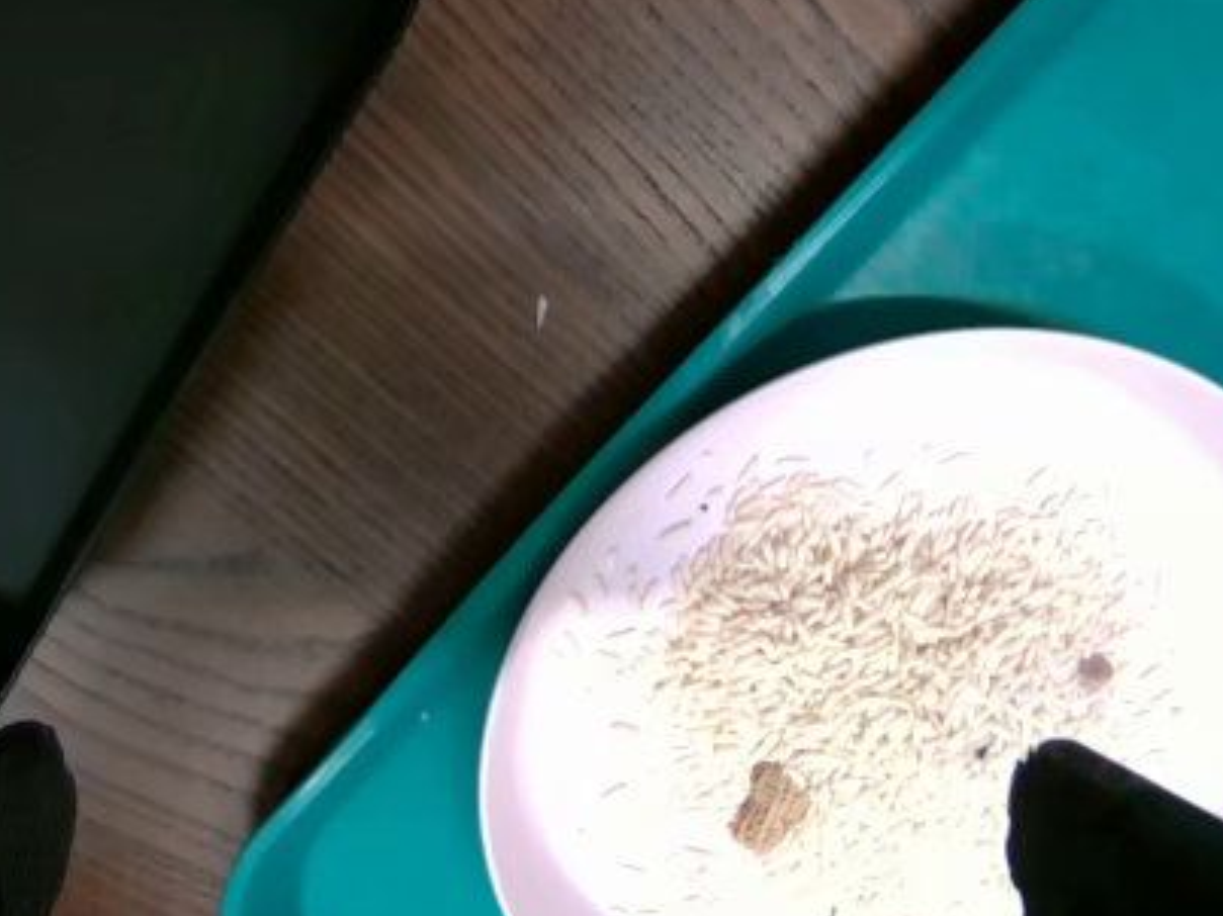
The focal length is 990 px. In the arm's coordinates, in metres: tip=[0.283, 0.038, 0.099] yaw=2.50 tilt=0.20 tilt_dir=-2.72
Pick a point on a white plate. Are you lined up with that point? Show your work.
White plate: pixel (1051, 398)
Where the gripper would land: (490, 448)
Offset right in the picture: about 0.110 m
Offset up in the picture: about 0.013 m
Picture right, in the arm's axes = (cos(yaw), sin(yaw)) = (cos(2.50), sin(2.50)) = (-0.801, 0.598)
Picture up, in the arm's axes = (-sin(yaw), cos(yaw)) = (-0.598, -0.801)
Move = offset right * picture right + offset up * picture up = 0.110 * (-0.801, 0.598) + 0.013 * (-0.598, -0.801) = (-0.096, 0.055) m
New position = tip + move = (0.283, 0.038) + (-0.096, 0.055) = (0.187, 0.093) m
Length of the move = sqrt((-0.096)^2 + 0.055^2) = 0.111 m
Lined up (within 0.02 m)? 0.111 >= 0.02, so no
